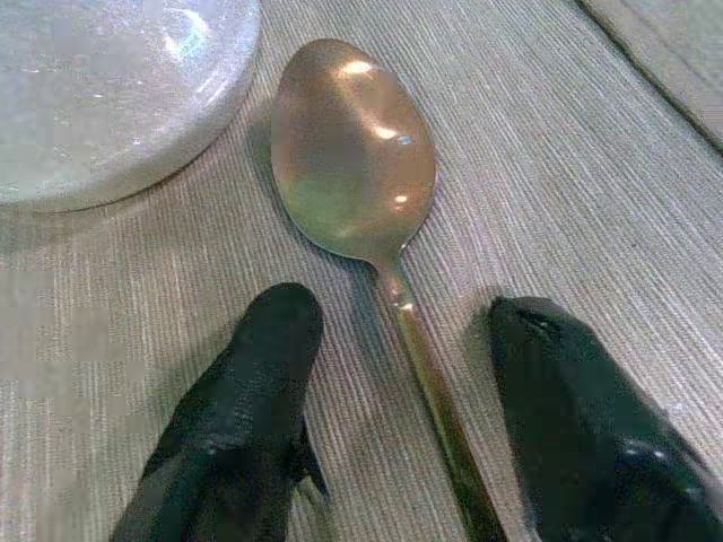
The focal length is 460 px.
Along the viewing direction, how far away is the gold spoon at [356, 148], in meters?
about 0.106 m
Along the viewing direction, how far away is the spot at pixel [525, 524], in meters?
about 0.080 m
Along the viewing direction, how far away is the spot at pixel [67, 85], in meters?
about 0.116 m
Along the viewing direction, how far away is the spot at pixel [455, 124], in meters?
about 0.124 m
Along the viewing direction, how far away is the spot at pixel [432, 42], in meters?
about 0.136 m
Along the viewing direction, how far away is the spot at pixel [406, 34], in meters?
about 0.139 m
